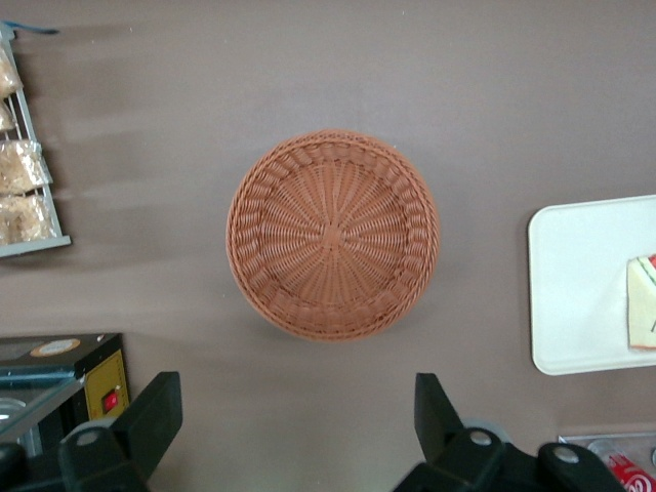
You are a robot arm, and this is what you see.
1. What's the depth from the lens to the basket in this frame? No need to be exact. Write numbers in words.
five hundred eighty-five millimetres
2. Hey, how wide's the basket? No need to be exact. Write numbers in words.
two hundred eighty-nine millimetres
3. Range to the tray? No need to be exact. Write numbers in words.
six hundred seven millimetres
